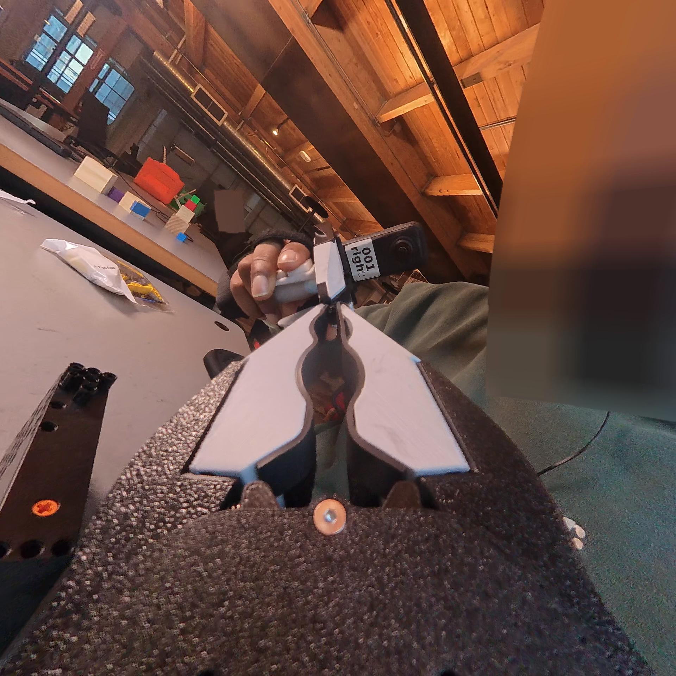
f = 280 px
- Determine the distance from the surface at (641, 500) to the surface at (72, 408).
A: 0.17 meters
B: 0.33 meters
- B: 0.33 meters
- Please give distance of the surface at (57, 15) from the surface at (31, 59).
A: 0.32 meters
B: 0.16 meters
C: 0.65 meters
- C: 0.65 meters
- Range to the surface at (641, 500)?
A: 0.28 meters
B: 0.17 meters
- B: 0.17 meters
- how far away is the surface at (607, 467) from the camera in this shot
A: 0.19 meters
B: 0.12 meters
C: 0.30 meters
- A: 0.19 meters
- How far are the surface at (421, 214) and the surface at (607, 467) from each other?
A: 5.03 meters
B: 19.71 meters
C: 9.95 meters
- A: 5.03 meters
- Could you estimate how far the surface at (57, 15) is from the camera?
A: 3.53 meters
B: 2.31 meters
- A: 3.53 meters
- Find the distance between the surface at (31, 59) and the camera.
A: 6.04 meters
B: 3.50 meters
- B: 3.50 meters
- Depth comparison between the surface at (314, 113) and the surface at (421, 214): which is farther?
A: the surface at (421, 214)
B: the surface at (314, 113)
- A: the surface at (421, 214)
